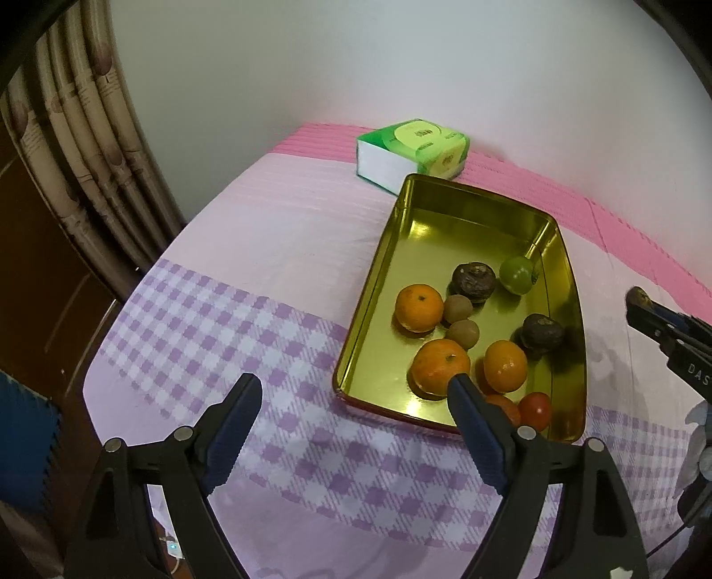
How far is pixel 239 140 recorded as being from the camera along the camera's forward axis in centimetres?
55.9

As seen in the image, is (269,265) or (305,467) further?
(269,265)

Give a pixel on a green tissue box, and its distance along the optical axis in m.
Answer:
[414,152], 0.266 m

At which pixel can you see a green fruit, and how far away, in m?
[516,274], 0.216 m

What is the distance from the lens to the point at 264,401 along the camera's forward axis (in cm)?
18.8

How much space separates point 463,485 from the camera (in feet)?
0.499

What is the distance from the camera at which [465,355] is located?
0.176m

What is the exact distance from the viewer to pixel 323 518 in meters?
0.142

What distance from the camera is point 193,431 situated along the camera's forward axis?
0.225ft

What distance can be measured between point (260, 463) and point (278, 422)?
0.035 meters

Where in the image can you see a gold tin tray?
(574, 312)

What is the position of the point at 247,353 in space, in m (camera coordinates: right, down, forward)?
(-0.086, 0.041, 0.209)

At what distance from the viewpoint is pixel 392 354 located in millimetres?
207

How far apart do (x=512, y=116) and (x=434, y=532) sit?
1.768ft

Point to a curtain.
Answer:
(80, 134)

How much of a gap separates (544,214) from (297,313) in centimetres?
27.6

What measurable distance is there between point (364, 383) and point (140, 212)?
1013mm

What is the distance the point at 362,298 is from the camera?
17.8cm

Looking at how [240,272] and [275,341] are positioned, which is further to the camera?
[240,272]

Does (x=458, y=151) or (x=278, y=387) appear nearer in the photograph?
(x=278, y=387)

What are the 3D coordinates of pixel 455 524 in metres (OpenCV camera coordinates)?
(0.071, 0.154, 0.135)
